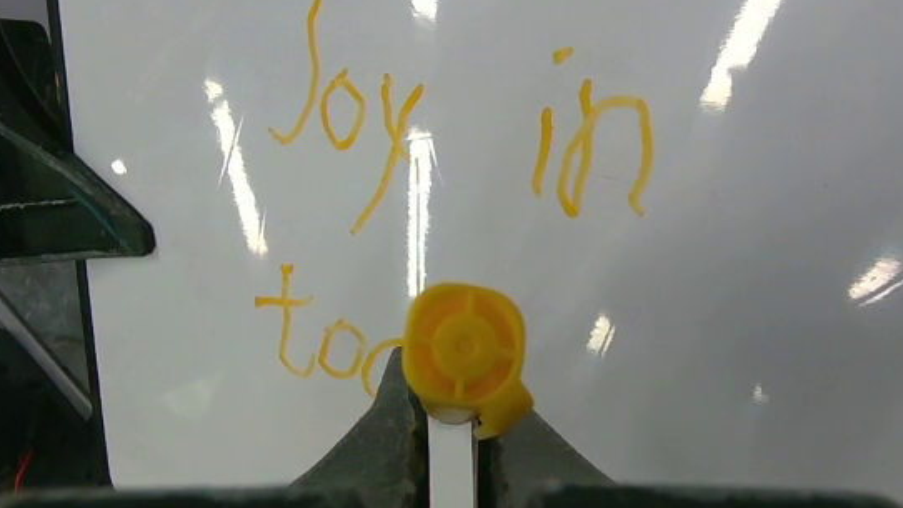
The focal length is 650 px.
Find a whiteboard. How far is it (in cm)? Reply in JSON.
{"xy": [762, 302], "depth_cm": 16.9}
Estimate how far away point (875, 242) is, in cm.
15.4
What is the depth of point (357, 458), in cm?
9.8
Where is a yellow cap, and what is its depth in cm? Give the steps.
Location: (465, 337)
Endpoints: (458, 283), (470, 408)
Span in pixels = √((470 - 458)² + (408 - 283)²) = 126 px
Actual span ≈ 1.4 cm
Distance = focal length × actual span / span in pixels = 650 × 1.4 / 126 = 7.2 cm
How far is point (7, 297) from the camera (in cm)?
52.0
